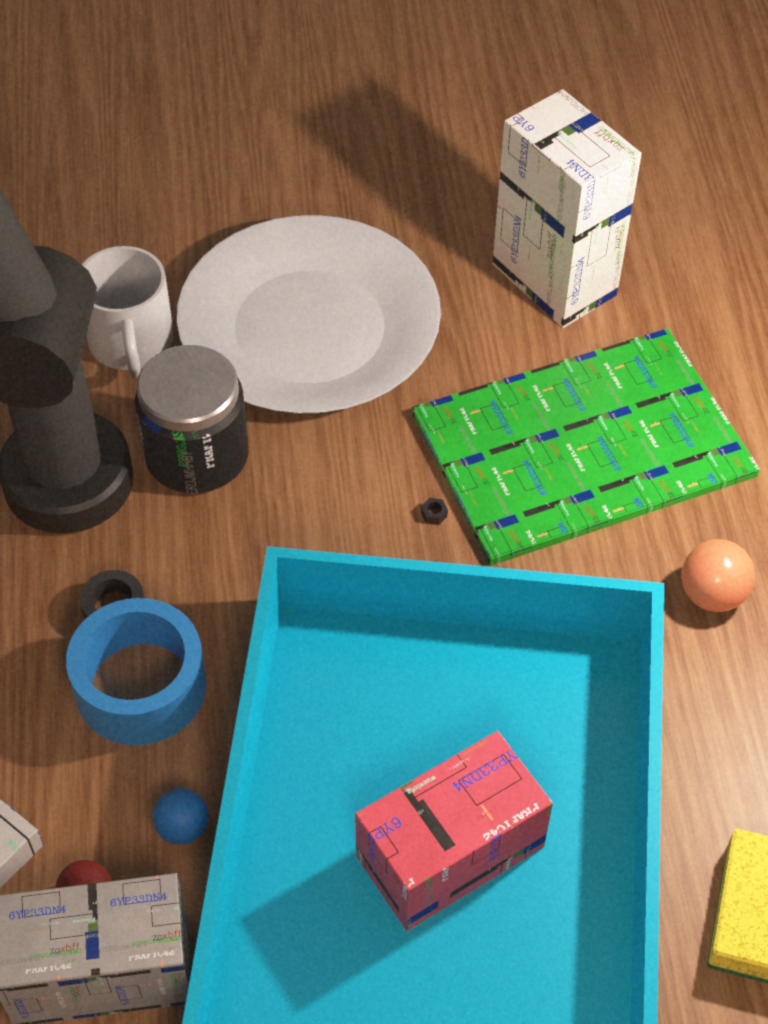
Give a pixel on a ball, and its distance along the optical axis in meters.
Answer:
(180,816), 1.199 meters

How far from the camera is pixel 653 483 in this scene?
1.403 metres

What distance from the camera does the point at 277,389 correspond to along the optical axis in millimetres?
1461

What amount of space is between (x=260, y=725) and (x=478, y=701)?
0.547ft

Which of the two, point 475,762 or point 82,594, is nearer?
point 475,762

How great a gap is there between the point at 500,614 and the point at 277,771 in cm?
21.1

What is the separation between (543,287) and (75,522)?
46.3cm

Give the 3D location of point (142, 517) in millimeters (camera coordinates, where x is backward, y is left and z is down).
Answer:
(-1394, 198, 5)

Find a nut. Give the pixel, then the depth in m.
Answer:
(434,505), 1.396 m

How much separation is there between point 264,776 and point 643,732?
28.1 cm

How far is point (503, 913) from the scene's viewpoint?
119.6 cm

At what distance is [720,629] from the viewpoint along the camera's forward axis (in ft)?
4.379

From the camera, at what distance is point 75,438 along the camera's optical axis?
132.6 cm

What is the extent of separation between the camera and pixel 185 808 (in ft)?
3.943

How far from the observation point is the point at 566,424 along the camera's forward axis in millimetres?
1438

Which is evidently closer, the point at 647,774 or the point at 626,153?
the point at 647,774

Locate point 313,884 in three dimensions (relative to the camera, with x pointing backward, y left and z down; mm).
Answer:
(-1208, 50, 265)

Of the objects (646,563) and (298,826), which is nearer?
(298,826)

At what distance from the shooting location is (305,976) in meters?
1.169
